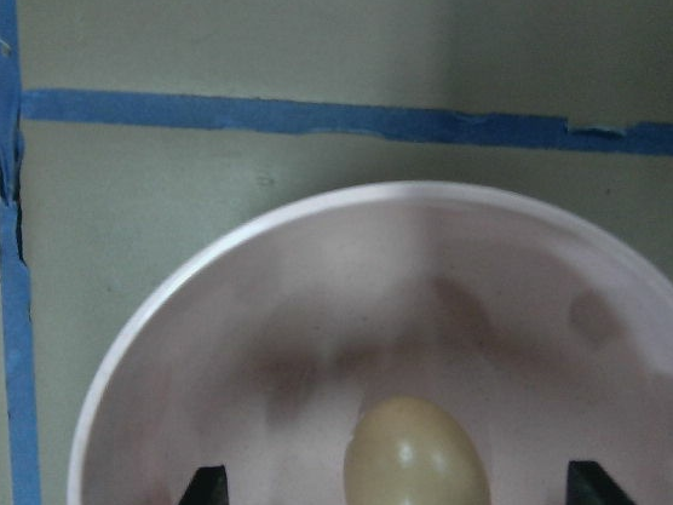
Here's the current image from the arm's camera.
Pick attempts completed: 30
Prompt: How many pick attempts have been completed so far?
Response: So far, 30 pick attempts have been completed.

Prompt: Where along the depth axis is the bowl at 262,300, counting from the camera? Measure in cm.
Response: 16

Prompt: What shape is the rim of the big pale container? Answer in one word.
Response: Round

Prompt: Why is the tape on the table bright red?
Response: It isn't red; the tape is blue.

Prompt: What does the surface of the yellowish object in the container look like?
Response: It looks smooth and slightly shiny, with a couple of small bright highlights.

Prompt: Say whether the bowl at 262,300 is left of the gripper.
Response: Yes.

